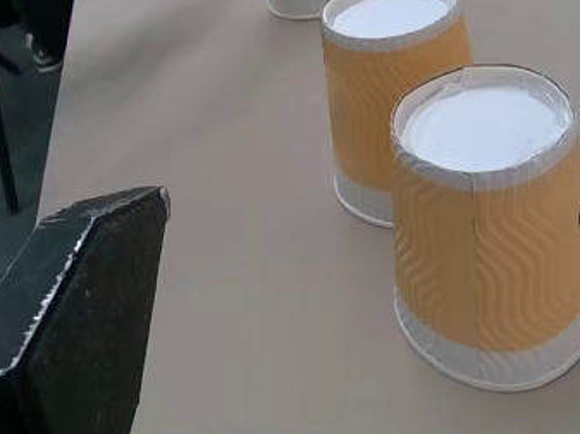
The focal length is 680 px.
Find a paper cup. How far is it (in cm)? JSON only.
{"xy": [494, 267], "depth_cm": 19.2}
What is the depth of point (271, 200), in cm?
31.3
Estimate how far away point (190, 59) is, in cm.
43.3
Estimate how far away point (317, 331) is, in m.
0.251
